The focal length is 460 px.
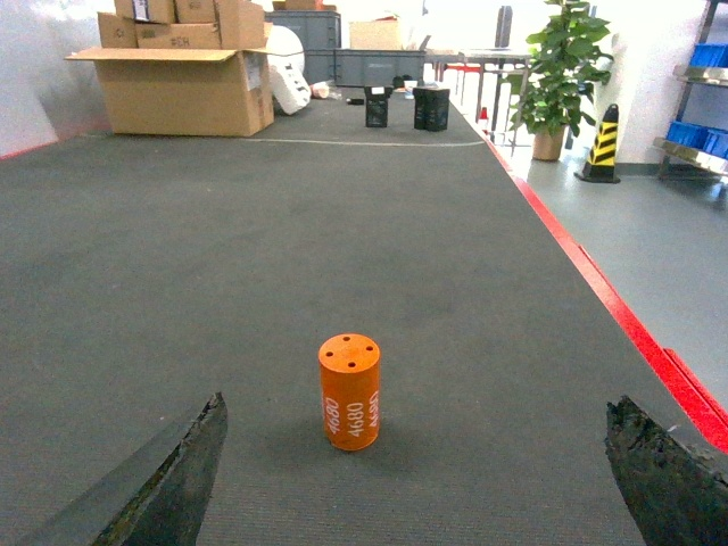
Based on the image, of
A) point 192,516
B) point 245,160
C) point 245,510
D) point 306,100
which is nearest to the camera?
point 192,516

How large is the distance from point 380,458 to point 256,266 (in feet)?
1.19

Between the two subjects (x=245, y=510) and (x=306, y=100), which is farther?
(x=306, y=100)

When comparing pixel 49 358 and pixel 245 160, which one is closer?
pixel 49 358

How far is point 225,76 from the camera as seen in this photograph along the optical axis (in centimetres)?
132.5

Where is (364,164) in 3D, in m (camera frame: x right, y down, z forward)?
(-0.016, -0.295, 1.122)

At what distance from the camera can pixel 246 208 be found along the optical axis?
83.7 centimetres

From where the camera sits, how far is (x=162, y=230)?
741 mm

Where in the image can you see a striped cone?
(602, 142)

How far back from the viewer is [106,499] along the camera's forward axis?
0.221ft

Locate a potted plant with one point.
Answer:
(557, 68)

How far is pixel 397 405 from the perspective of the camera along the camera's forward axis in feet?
1.27

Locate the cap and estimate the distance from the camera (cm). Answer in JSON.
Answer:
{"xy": [349, 352], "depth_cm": 32.5}

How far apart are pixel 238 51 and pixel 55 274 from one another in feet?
3.12

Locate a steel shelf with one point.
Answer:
[683, 156]

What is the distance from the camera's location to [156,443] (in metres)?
0.08

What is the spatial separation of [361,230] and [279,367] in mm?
364

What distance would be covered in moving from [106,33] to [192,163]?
60.9cm

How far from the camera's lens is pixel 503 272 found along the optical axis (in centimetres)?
61.8

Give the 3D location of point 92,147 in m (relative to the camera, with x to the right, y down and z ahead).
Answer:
(-0.801, -0.394, 1.304)

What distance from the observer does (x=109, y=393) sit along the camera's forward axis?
0.40 m
